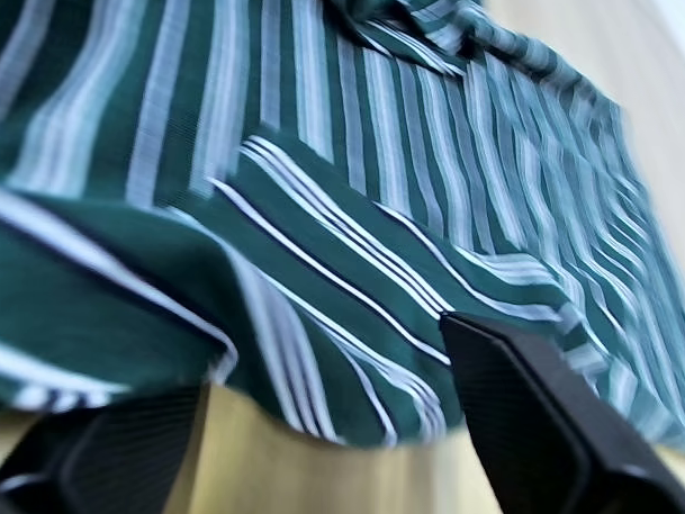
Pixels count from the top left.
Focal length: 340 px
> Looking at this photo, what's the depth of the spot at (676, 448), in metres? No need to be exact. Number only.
0.17
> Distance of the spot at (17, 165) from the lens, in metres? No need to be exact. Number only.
0.10
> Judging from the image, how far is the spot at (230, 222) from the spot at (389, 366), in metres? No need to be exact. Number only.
0.08
